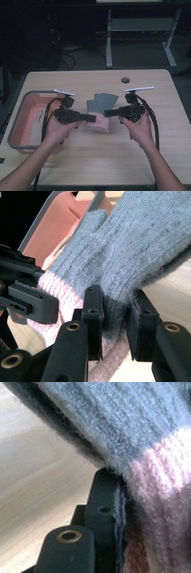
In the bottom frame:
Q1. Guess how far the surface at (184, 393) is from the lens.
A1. 11.9 cm

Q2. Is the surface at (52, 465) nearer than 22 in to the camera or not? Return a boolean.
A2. True

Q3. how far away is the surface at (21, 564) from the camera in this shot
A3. 20.4 cm

